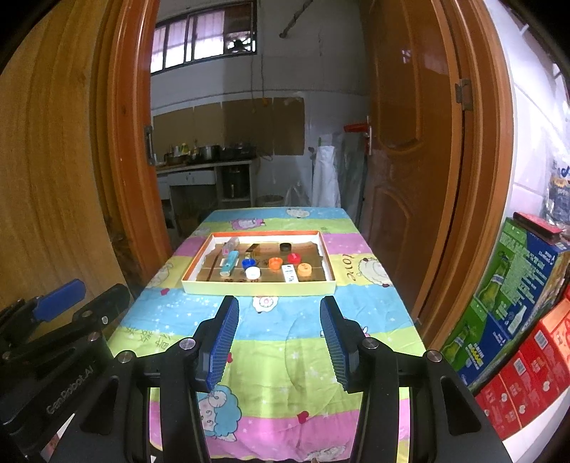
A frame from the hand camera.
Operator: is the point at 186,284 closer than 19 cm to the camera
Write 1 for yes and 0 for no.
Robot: 0
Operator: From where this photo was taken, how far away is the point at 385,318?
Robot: 34.0 cm
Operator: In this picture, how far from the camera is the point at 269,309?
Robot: 37.7 cm
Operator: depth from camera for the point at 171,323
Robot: 33.8 cm
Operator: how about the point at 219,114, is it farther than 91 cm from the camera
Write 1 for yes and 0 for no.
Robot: 1
